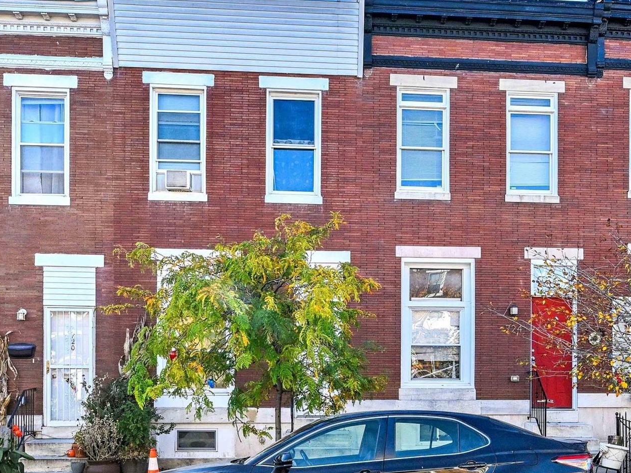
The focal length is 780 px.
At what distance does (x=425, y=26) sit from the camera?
48.0 feet

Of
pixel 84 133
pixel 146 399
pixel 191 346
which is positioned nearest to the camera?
pixel 191 346

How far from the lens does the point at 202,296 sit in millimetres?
8569

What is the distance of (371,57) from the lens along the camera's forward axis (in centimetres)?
1437

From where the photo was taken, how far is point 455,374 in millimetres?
14396

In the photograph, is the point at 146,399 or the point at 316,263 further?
the point at 316,263

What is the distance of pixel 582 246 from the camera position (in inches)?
583

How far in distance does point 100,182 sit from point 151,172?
0.91 meters

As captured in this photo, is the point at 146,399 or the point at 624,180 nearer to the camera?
the point at 146,399

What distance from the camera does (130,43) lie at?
13.5m

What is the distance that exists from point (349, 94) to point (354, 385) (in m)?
6.46

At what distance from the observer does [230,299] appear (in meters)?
8.58

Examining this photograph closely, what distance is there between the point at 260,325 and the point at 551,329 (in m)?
7.21

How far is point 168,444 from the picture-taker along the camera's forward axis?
13167 millimetres

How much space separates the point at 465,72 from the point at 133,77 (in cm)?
604

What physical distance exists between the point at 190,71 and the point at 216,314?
6425 mm

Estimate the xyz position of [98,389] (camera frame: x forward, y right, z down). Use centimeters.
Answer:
(1240, -353, 249)

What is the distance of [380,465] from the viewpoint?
7844mm

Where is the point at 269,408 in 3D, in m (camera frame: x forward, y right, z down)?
(13.55, -0.81, 3.00)

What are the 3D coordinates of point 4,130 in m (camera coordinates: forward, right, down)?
(13.26, -5.44, -1.86)

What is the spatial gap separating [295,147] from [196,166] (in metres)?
1.82

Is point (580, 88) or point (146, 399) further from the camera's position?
point (580, 88)

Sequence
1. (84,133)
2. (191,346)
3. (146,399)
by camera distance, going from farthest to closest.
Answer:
(84,133) → (146,399) → (191,346)
